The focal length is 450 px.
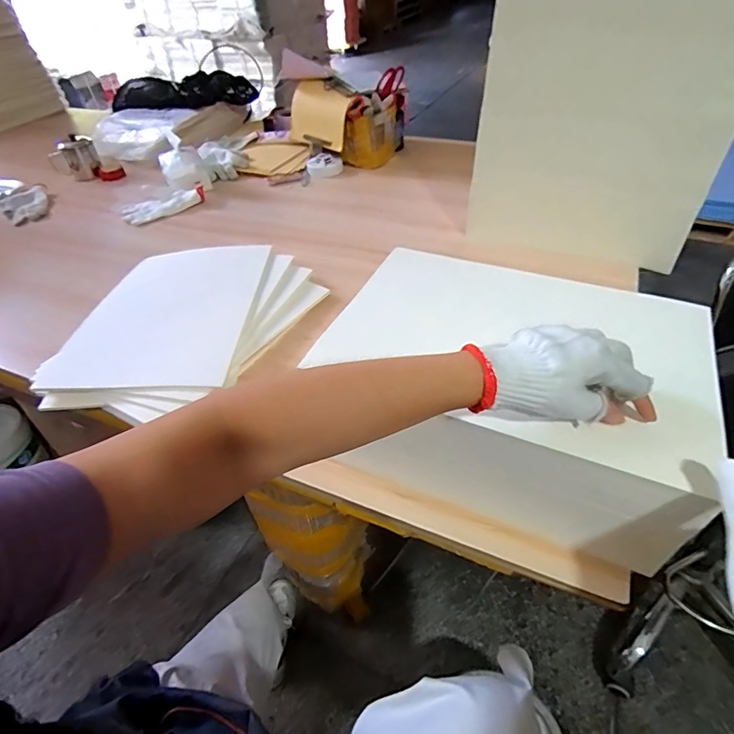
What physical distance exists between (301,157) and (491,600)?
141.0 cm

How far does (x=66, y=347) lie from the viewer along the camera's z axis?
2.381ft

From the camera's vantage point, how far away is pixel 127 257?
104.4cm

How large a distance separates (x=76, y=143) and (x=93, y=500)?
1519 millimetres

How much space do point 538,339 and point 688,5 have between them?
66.5 centimetres

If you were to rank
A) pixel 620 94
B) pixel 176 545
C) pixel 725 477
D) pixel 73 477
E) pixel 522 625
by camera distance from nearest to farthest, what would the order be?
pixel 73 477, pixel 725 477, pixel 620 94, pixel 522 625, pixel 176 545

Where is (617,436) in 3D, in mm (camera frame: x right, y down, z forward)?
(215, 59, 389)

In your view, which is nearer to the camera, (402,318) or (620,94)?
(402,318)

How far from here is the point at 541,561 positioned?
475 mm

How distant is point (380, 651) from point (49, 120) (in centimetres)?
247.5

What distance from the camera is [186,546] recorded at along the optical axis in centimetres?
144.9

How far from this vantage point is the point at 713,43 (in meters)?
0.678

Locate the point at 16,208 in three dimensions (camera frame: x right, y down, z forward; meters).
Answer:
(-0.932, -0.422, 1.204)

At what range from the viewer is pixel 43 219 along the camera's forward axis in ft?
3.802

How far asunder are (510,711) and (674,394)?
35.6 cm

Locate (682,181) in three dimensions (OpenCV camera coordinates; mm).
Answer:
(553, -326, 795)

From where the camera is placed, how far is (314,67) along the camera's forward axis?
1274 millimetres

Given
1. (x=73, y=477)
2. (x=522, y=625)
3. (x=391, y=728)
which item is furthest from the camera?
(x=522, y=625)

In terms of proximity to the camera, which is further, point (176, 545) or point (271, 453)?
point (176, 545)

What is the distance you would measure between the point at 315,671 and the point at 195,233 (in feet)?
3.797

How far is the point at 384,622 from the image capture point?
1.257 m

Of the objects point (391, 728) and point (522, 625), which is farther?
point (522, 625)

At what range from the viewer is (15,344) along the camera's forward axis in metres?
0.953
